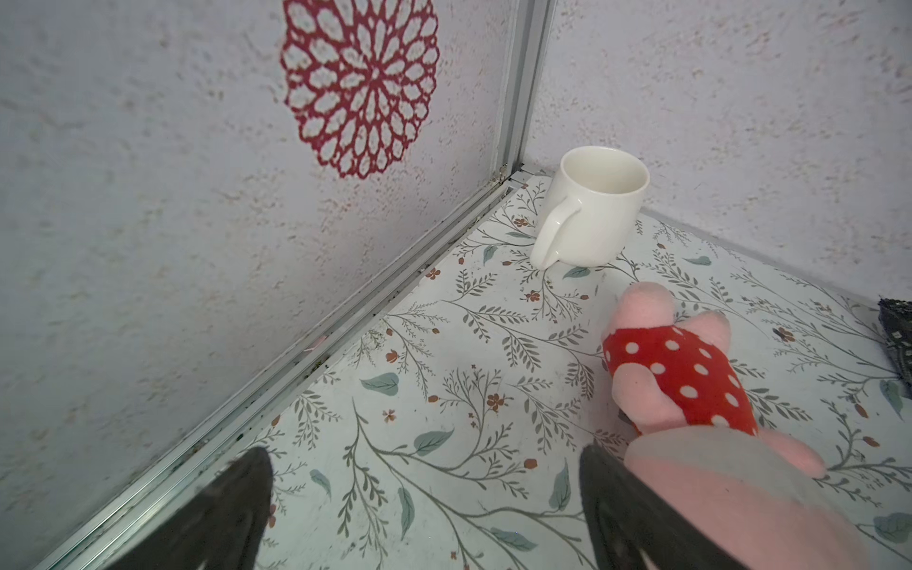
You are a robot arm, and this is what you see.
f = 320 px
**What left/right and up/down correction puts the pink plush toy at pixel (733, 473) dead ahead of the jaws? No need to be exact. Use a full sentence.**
Getting the TCP in line with the pink plush toy at pixel (733, 473) takes 14 centimeters right and 6 centimeters down.

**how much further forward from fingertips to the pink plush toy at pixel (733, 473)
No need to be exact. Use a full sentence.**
Looking down the gripper's axis, the fingertips are behind the pink plush toy at pixel (733, 473) by 3 centimeters.

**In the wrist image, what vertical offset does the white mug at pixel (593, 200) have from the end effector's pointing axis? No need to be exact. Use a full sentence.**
In the wrist view, the vertical jog that puts the tool tip in line with the white mug at pixel (593, 200) is 2 centimeters up.

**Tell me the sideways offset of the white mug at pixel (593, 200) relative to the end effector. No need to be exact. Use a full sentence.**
The side-to-side move that centers the gripper on the white mug at pixel (593, 200) is 14 centimeters right.

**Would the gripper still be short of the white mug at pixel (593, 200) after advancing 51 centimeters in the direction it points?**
No

